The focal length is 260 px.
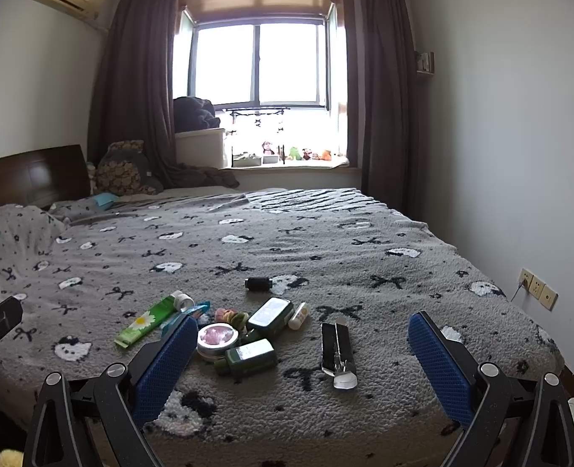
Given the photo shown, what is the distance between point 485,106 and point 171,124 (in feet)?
6.731

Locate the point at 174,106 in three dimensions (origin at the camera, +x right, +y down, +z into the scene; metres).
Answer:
(-0.862, -0.963, 1.671)

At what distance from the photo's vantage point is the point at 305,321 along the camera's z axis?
1.336 ft

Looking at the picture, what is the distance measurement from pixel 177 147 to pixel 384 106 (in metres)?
1.538

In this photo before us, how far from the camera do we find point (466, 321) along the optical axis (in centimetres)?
34.6

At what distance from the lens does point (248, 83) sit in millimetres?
2275

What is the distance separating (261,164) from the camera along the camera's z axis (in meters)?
2.009

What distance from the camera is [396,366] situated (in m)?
0.291

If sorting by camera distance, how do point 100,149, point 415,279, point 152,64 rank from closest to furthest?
point 415,279 → point 152,64 → point 100,149

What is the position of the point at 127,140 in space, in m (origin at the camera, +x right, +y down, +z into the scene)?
(-1.226, -0.720, 1.628)

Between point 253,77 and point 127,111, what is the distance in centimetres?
126.8

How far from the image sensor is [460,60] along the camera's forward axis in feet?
3.605

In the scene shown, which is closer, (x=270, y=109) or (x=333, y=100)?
(x=270, y=109)

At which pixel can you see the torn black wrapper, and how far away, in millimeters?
(337,357), 307 millimeters

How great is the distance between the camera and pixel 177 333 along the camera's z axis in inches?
3.68

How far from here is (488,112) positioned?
0.997m

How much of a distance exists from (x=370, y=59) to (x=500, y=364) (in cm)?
197.0

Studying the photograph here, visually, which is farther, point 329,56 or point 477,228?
point 329,56
